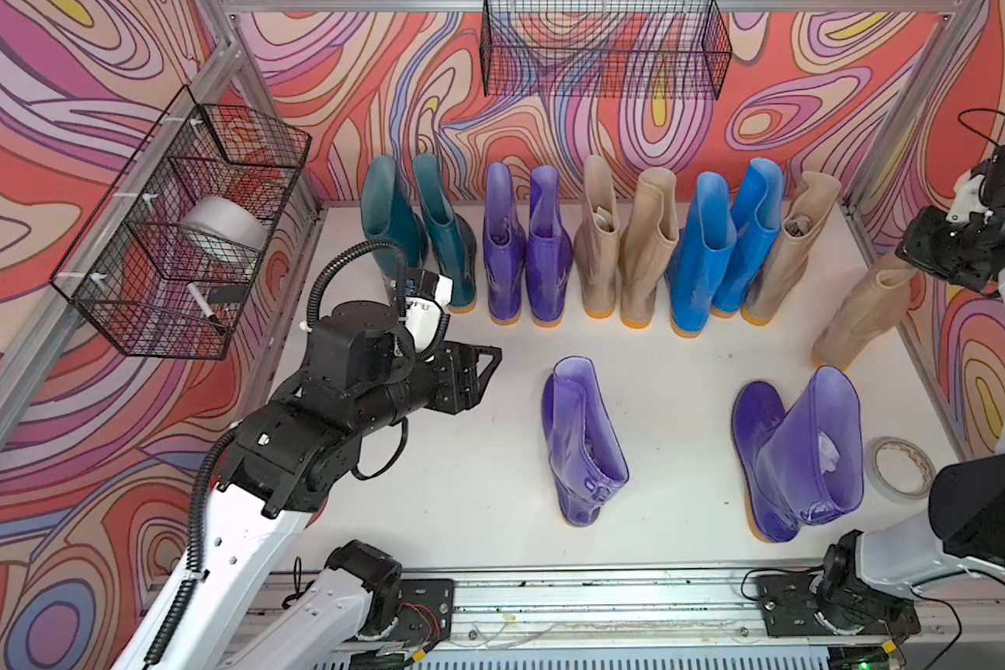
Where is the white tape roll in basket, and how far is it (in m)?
(217, 216), 0.756 m
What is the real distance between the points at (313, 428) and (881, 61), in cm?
106.9
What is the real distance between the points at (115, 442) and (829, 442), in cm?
88.7
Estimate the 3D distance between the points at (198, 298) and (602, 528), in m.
0.640
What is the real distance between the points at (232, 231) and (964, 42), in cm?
116.5
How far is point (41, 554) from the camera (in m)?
0.609
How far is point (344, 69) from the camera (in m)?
1.022
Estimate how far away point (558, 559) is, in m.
0.806
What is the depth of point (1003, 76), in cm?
85.2
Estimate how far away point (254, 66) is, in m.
0.988
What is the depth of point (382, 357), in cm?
49.6
